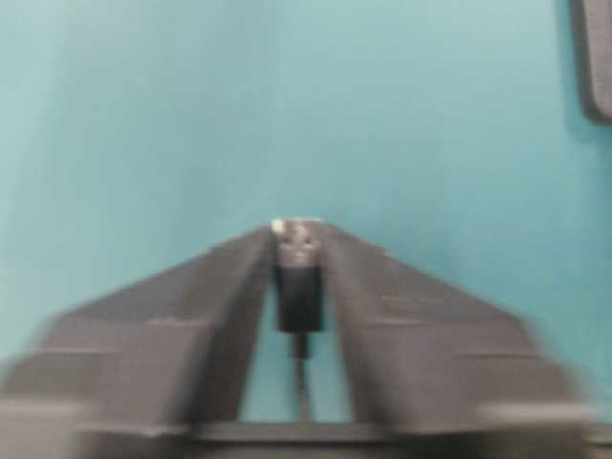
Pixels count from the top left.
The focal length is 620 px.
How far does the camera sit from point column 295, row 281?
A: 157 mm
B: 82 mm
A

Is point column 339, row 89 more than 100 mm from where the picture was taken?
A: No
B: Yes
B

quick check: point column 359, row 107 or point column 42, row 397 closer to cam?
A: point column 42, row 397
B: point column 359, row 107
A

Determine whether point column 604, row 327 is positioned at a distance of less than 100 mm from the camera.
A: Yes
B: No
B

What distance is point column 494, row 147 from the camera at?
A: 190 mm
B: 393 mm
A

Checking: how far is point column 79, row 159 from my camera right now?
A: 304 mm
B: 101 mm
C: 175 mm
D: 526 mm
C

